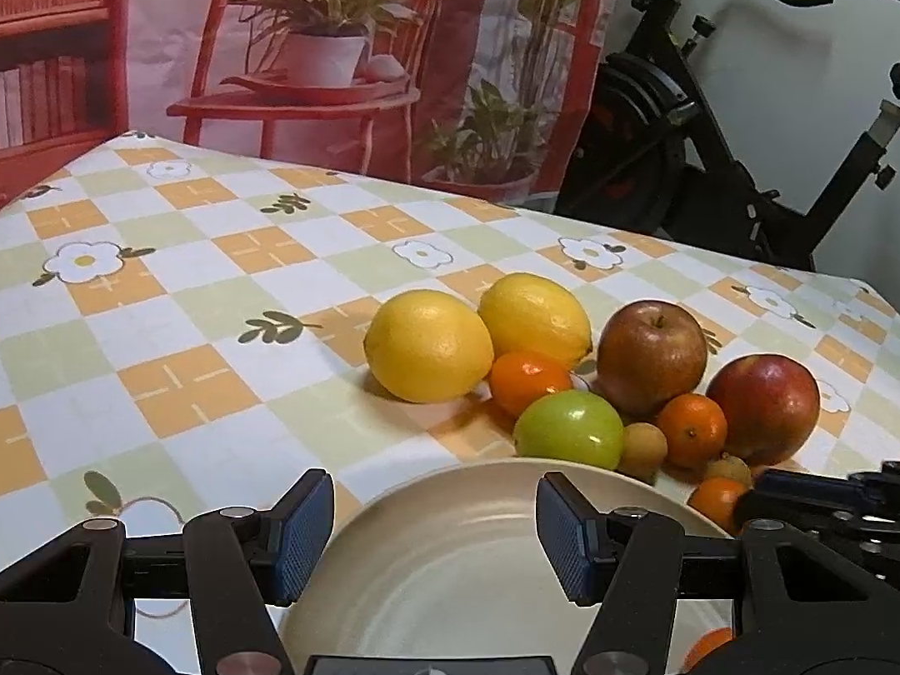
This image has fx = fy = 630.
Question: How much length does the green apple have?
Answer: 4.8 centimetres

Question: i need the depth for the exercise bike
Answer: 142.0 centimetres

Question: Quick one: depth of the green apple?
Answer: 26.3 centimetres

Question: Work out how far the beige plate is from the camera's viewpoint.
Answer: 22.3 centimetres

